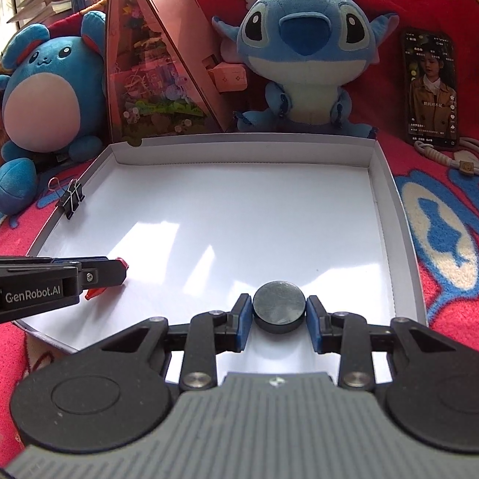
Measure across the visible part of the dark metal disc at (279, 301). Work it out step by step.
Actual size ≈ 3.1 cm
Edges: (279, 280), (279, 334)
Size in the image = 334 - 280 = 54 px
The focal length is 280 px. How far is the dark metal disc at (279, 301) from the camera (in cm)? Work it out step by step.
Depth = focal length · actual size / size in the image = 280 · 3.1 / 54 = 16.1 cm
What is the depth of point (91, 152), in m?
0.317
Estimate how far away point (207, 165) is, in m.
0.275
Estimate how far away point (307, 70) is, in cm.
23.3
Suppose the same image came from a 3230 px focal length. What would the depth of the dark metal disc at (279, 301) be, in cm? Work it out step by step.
Depth = focal length · actual size / size in the image = 3230 · 3.1 / 54 = 185.4 cm
